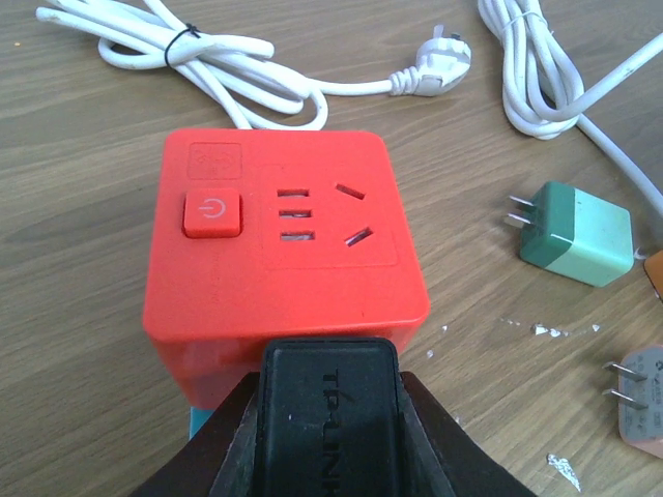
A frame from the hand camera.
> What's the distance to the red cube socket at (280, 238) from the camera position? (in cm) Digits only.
9.1
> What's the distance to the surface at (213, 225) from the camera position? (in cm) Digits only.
8.8
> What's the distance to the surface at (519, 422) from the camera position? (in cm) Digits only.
16.9
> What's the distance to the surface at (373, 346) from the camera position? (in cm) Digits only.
8.2
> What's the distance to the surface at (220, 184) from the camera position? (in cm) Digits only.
9.7
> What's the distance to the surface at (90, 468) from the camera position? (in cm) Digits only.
13.9
